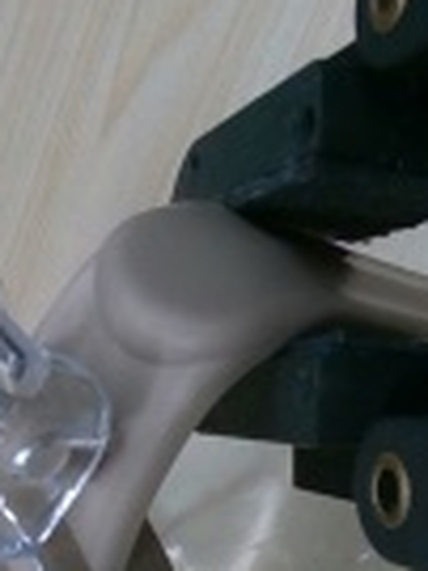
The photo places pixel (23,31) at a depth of 9.3 inches.
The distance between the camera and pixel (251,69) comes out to 7.6 inches.
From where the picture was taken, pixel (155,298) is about 3.3 inches away.
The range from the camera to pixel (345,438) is 3.0 inches.
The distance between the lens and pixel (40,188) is 8.7 inches.
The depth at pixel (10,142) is 9.1 inches.
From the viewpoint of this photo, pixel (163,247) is 3.4 inches away.
